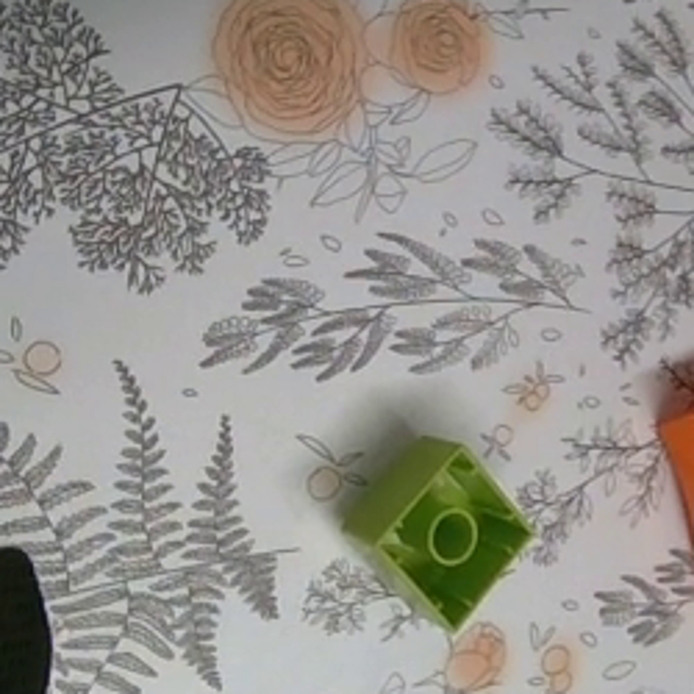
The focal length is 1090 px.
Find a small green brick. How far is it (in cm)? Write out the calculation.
Position in the image: (437, 523)
Edge pixels: (384, 473), (492, 581)
Size in the image = √((492 - 384)² + (581 - 473)²) = 153 px
Actual size ≈ 3.6 cm
Distance = focal length · actual size / size in the image = 1090 · 3.6 / 153 = 25.6 cm
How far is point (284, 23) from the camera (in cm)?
26.4
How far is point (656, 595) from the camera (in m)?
0.312
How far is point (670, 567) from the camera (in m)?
0.315
